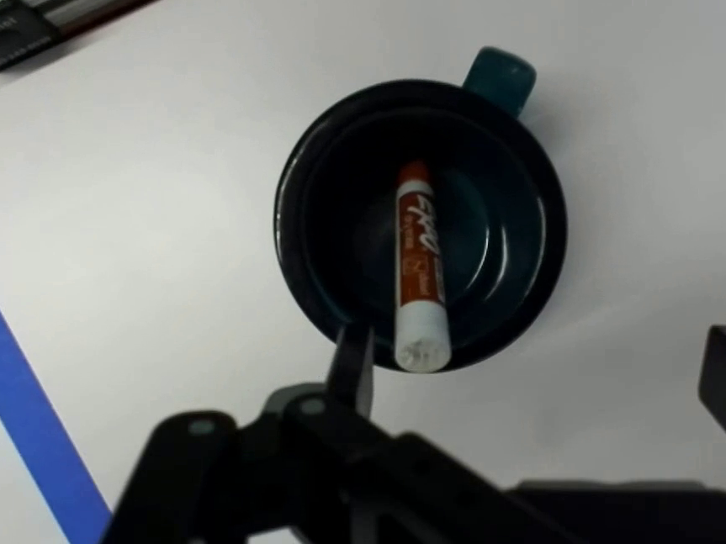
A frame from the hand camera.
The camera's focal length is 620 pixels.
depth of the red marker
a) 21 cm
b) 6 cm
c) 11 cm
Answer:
a
